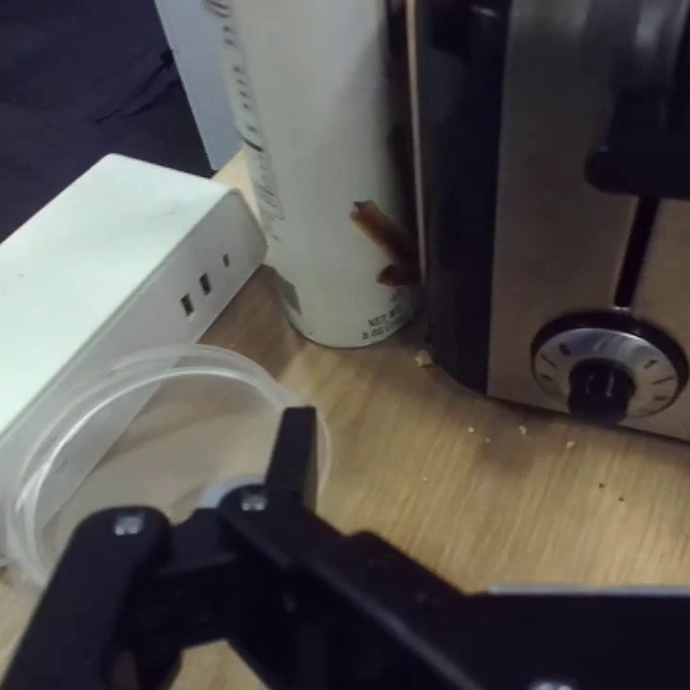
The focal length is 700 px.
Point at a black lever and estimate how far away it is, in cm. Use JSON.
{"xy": [668, 149], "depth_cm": 15.5}
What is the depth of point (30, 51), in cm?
232.8
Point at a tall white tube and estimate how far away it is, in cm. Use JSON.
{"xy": [333, 145], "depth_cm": 23.7}
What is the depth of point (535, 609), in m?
0.090
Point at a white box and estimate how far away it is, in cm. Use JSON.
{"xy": [36, 287], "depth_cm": 28.0}
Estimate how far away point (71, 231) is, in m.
0.300
